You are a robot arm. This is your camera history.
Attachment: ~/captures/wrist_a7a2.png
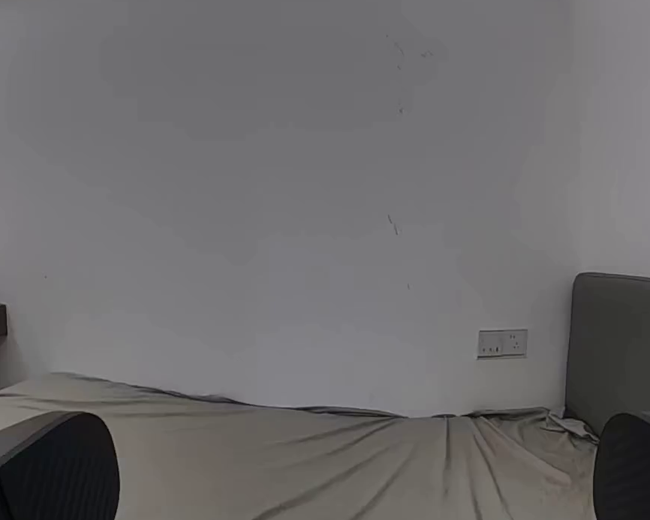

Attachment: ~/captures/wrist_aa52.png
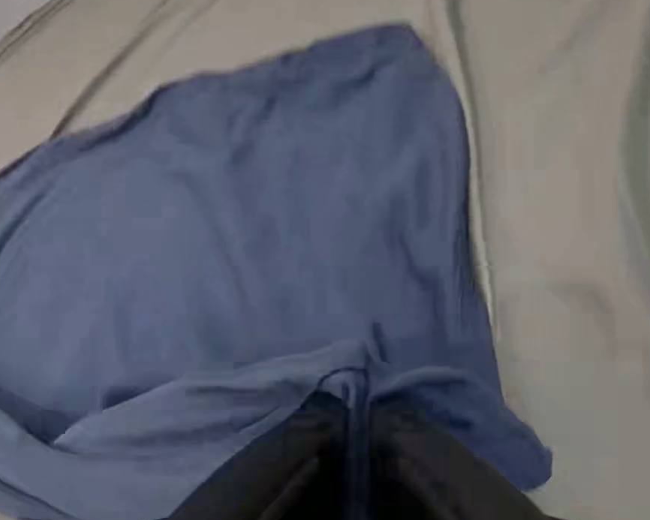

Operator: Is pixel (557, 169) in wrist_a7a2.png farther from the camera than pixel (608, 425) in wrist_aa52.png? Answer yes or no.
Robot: yes
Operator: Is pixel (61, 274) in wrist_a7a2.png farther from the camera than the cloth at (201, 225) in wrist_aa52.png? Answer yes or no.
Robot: yes
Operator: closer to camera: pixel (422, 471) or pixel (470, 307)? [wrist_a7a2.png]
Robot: pixel (422, 471)
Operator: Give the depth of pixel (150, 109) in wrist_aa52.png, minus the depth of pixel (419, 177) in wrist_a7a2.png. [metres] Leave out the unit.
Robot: -0.97
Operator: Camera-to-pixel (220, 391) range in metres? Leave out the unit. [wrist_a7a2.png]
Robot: 1.45
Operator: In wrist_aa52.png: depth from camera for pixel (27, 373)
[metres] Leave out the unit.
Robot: 0.29
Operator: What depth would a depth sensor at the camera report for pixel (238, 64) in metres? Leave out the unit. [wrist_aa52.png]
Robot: 0.38
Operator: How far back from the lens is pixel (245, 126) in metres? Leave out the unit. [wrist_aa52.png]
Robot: 0.33
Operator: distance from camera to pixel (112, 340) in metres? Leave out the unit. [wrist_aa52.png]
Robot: 0.27
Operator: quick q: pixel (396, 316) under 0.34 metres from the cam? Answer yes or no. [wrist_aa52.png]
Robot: yes
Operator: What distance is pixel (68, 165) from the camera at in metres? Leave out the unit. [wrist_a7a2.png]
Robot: 1.49
